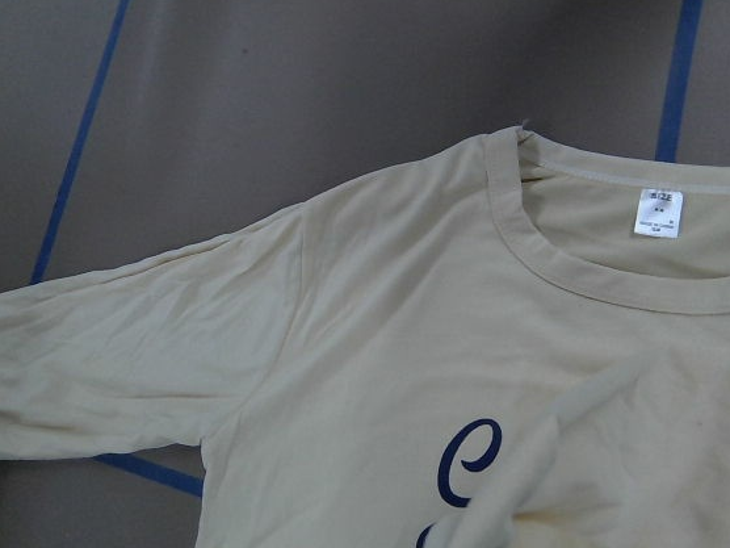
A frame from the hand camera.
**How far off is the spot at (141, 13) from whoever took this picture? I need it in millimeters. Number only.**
464

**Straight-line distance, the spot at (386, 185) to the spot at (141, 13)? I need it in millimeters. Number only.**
251

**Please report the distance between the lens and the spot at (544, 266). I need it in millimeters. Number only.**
329

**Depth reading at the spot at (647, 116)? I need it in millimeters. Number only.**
327

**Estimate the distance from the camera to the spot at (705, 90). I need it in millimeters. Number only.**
320

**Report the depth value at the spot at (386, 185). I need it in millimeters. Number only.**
368

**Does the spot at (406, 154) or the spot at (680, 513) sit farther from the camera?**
spot at (406, 154)

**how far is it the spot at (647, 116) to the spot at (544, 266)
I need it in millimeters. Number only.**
99

